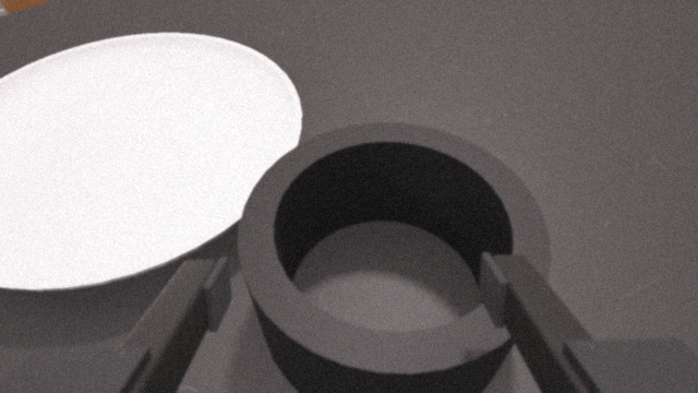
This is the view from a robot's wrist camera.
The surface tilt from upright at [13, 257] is 63°.
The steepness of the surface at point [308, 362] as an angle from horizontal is 90°.
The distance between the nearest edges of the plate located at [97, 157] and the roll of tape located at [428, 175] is 1 cm.
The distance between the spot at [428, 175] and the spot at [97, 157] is 17 cm.
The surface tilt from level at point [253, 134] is 23°.
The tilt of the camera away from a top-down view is 42°.
